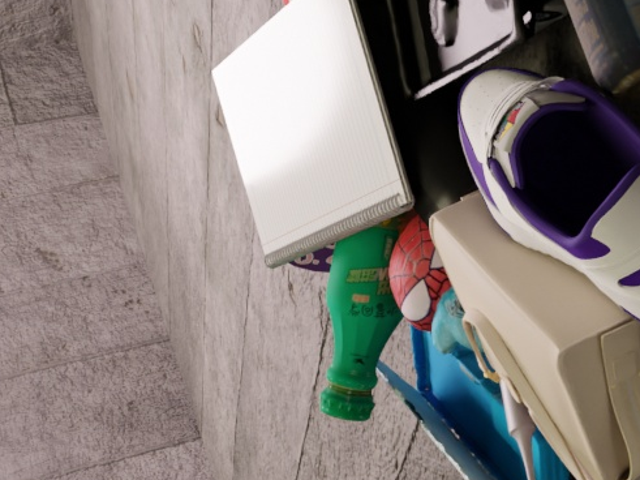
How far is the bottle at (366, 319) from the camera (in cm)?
96.3
